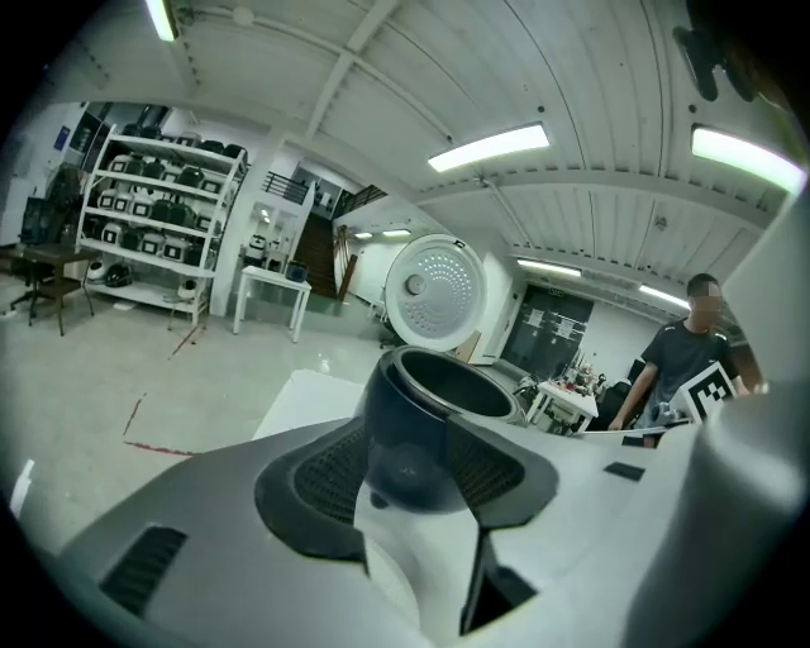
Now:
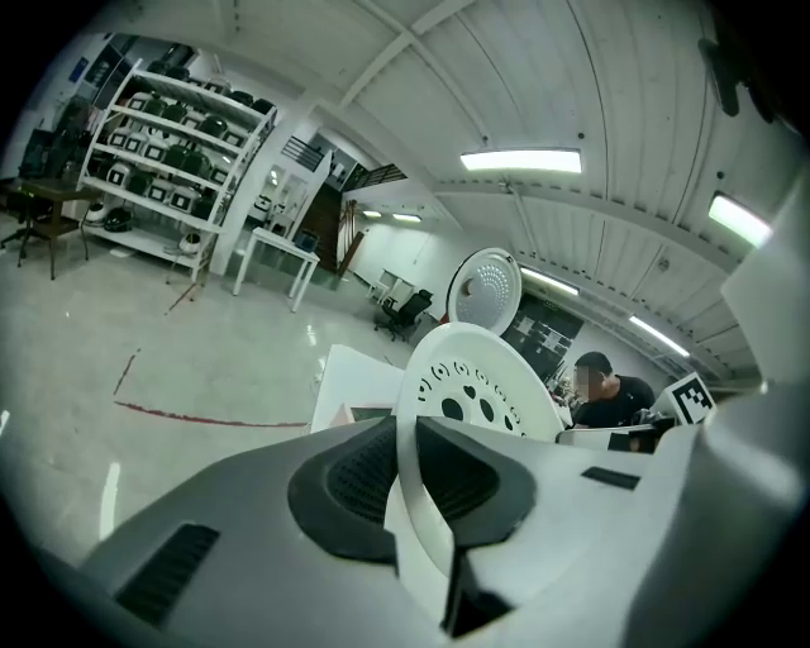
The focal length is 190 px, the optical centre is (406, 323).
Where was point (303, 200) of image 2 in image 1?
[293, 233]
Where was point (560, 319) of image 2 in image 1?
[569, 304]
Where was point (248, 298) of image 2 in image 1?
[249, 334]
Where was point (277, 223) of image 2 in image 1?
[272, 259]
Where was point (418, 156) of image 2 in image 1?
[392, 170]
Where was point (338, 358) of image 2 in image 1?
[299, 383]
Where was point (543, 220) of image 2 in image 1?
[528, 207]
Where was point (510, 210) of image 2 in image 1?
[493, 204]
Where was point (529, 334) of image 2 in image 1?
[541, 326]
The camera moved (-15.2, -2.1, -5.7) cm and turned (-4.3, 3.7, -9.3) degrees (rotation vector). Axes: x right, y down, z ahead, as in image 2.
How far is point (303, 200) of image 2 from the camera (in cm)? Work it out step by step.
In image 1: (293, 233)
Lens distortion: too large to triangulate
Depth: about 364.3 cm
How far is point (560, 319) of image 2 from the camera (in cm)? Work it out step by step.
In image 1: (569, 304)
Lens distortion: too large to triangulate
Depth: about 399.0 cm
